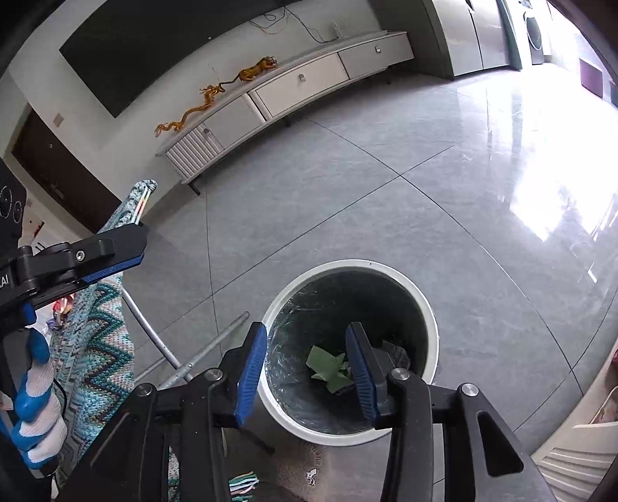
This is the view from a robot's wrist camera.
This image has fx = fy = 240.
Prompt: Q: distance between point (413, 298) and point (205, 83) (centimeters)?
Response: 165.5 centimetres

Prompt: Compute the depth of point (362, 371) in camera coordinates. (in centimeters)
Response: 8.2 centimetres

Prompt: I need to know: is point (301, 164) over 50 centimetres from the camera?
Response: yes

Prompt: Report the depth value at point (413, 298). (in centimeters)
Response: 27.7 centimetres

